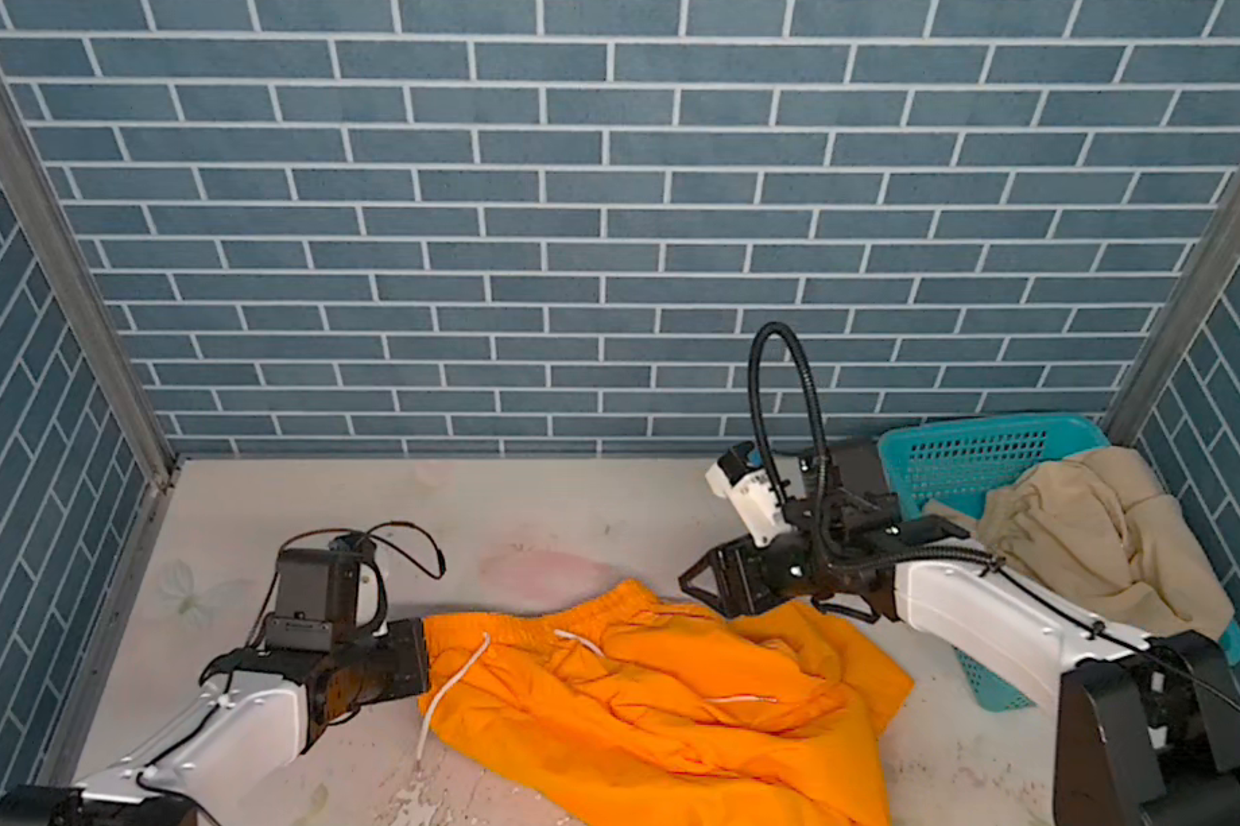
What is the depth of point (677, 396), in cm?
120.5
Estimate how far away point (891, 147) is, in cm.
97.1
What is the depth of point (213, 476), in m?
1.24
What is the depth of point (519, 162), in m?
0.98
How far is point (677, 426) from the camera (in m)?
1.26
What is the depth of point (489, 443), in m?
1.28
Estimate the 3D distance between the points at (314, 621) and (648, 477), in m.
0.59
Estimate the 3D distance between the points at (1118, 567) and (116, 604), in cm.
112.0
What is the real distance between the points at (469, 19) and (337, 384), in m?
0.47
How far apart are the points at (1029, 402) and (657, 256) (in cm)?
51.0
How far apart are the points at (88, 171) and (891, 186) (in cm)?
80.9
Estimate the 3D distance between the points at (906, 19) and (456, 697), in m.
0.73
